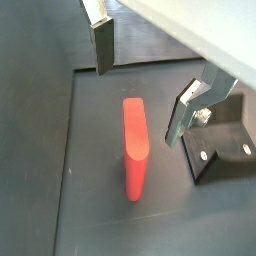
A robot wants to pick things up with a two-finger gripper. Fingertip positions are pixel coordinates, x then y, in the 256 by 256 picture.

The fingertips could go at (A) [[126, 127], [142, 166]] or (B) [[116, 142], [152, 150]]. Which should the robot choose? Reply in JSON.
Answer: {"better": "B", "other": "too_narrow"}

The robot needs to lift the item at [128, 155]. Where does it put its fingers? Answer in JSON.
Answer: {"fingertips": [[115, 146], [152, 144]]}

